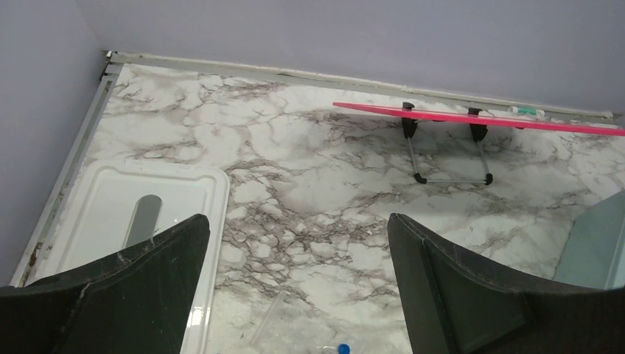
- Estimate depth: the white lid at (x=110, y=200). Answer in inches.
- 18.1 inches.
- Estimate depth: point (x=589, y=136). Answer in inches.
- 27.9 inches.
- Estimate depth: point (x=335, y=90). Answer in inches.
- 25.8 inches.
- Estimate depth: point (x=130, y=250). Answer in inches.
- 3.9 inches.
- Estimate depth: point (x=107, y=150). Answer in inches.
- 20.1 inches.
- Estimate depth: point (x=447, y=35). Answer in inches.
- 23.1 inches.
